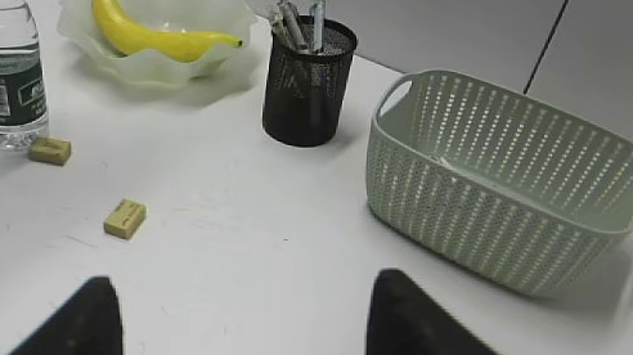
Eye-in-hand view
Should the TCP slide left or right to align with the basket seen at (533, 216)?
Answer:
Right
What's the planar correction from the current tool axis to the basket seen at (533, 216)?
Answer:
20.2 centimetres right, 12.6 centimetres down
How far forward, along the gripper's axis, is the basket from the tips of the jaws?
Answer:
28.8 centimetres
